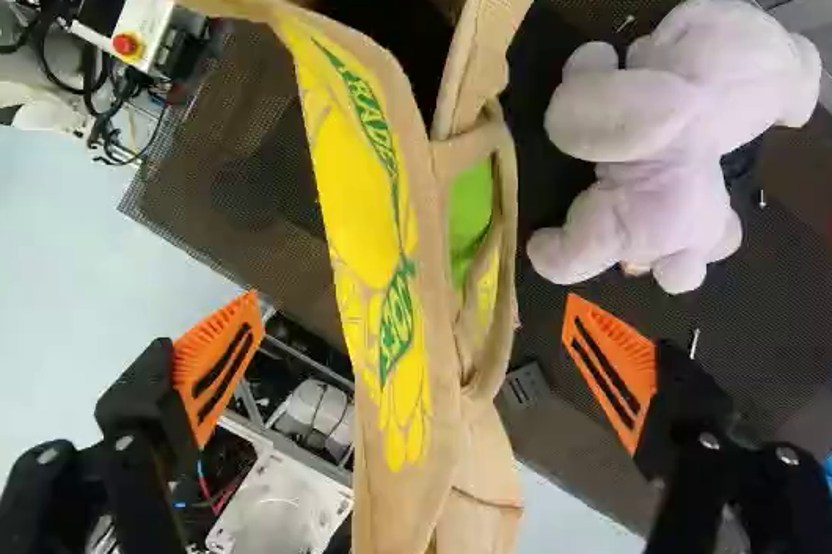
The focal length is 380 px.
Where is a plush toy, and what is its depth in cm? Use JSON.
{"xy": [721, 74], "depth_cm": 27.1}
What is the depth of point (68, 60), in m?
0.597
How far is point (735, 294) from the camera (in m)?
0.509
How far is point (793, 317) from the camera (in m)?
0.517
